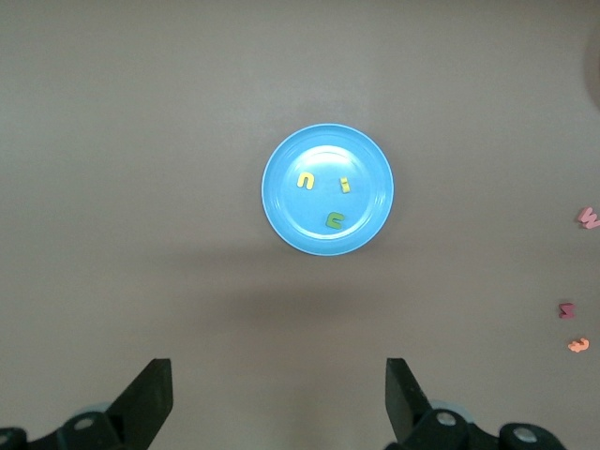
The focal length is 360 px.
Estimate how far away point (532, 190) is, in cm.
57.8
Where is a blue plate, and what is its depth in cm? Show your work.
Position in the image: (328, 182)
Edge pixels: (262, 189), (393, 189)
Size in the image = 393 − 262 = 131 px
Actual size ≈ 19.8 cm
Distance from the camera = focal length × actual size / size in the image = 360 × 19.8 / 131 = 54.4 cm
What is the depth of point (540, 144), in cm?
56.6
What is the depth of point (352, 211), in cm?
56.7
